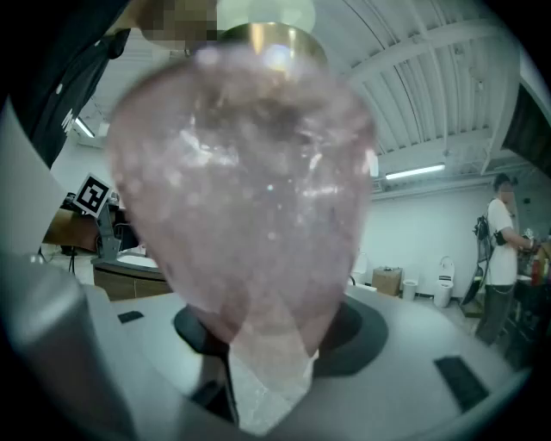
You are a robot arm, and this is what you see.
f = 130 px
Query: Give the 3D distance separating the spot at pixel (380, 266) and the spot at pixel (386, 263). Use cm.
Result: 20.2 centimeters
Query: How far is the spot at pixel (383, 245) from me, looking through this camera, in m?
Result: 2.975 meters
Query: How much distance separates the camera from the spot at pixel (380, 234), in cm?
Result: 310.8 centimeters
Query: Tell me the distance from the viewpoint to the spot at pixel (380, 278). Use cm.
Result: 225.4 centimeters
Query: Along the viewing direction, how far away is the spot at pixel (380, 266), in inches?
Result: 111.3 inches
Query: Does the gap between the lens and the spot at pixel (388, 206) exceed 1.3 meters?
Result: yes
